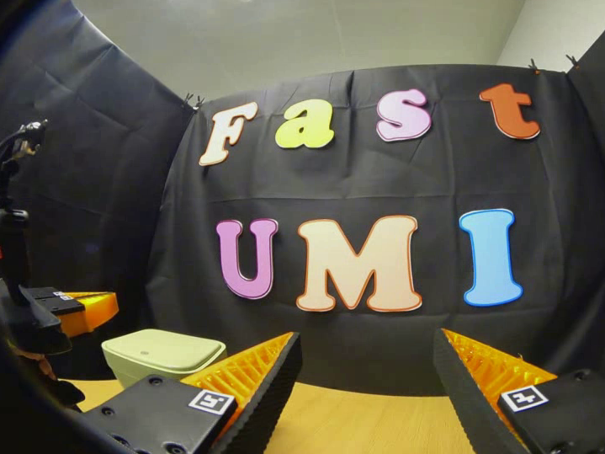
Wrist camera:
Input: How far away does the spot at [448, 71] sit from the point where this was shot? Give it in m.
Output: 0.801 m.
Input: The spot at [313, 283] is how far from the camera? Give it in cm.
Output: 79.3 cm.
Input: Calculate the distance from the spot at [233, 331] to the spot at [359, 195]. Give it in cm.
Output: 69.8 cm.
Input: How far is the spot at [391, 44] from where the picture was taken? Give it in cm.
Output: 187.9 cm.
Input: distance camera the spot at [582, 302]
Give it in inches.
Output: 16.1 in.
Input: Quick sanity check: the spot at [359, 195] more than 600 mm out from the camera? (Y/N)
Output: Y.
